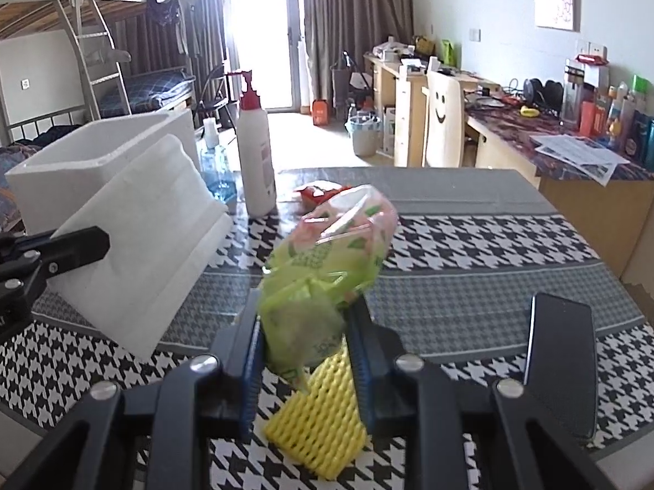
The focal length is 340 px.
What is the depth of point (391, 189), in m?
0.521
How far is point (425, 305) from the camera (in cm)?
30.8
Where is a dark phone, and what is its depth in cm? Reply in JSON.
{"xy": [560, 347], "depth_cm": 22.0}
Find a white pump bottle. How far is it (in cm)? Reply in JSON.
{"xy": [256, 163], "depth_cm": 42.9}
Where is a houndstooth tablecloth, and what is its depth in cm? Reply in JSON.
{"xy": [470, 235], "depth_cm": 40.4}
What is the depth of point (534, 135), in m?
0.772
